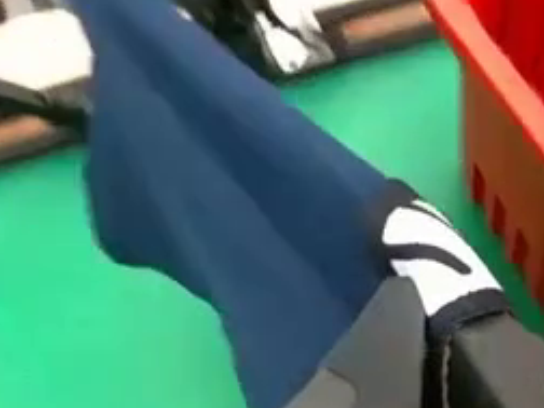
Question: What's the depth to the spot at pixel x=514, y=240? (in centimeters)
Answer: 49.5 centimeters

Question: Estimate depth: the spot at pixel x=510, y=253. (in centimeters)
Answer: 51.2 centimeters

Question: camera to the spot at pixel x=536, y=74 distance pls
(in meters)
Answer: 0.512 meters

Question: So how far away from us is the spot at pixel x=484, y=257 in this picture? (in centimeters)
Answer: 53.3 centimeters

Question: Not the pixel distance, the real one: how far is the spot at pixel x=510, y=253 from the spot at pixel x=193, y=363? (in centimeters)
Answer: 25.0 centimeters

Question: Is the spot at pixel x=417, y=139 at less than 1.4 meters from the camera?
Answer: yes

